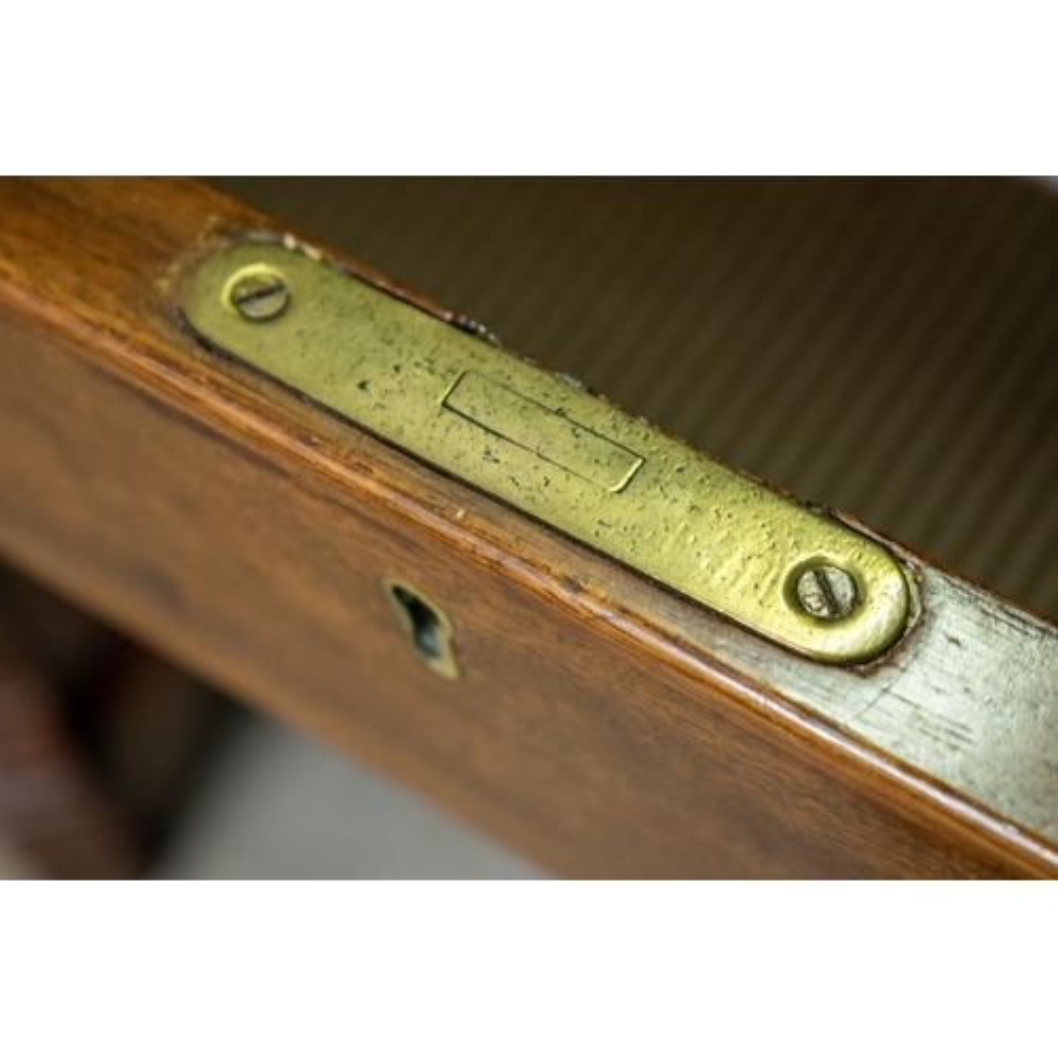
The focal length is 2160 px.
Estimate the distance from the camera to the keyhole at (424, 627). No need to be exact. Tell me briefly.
Roughly 8 in.
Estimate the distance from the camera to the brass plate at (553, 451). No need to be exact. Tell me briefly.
Roughly 7 in.
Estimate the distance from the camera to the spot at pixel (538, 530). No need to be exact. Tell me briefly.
Roughly 7 in.
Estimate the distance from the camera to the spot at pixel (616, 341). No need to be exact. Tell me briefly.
Roughly 11 in.
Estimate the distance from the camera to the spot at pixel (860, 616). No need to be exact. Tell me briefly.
Roughly 7 in.
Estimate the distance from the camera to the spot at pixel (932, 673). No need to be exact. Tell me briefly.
Roughly 7 in.
